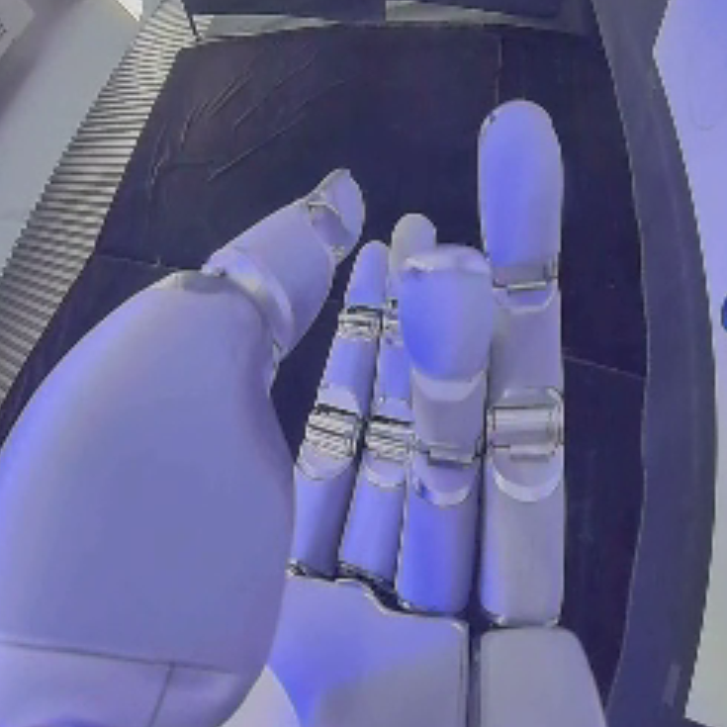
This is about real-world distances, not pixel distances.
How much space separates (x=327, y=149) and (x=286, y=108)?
0.650 feet

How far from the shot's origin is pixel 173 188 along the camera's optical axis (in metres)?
0.979

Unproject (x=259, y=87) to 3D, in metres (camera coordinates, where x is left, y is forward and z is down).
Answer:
(0.278, 1.054, -0.656)

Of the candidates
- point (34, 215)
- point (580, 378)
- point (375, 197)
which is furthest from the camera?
point (34, 215)

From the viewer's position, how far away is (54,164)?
1.122 meters

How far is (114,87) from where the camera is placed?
1256 mm

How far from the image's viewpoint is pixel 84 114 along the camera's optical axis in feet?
4.059

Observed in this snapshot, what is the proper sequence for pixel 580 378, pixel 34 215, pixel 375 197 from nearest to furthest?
pixel 580 378
pixel 375 197
pixel 34 215

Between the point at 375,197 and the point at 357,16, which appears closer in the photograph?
the point at 375,197

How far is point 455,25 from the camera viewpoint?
3.335 feet

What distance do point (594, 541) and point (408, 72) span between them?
949 millimetres

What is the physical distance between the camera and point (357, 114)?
95.4 centimetres

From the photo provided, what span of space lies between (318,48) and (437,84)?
1.263ft

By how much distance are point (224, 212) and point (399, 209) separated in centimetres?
42.4

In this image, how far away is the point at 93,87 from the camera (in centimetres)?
128.3

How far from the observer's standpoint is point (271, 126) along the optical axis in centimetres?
99.3

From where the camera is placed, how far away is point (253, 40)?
3.762 ft

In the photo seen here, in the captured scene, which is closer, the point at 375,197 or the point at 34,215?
the point at 375,197

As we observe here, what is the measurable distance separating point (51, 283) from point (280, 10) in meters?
0.990

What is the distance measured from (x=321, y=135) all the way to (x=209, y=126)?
0.368 m

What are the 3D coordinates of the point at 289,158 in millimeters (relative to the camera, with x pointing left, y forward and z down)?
(171, 942, -409)

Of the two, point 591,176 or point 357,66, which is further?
point 357,66

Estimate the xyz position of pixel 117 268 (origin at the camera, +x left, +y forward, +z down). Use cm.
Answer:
(63.3, 90.1, -20.1)
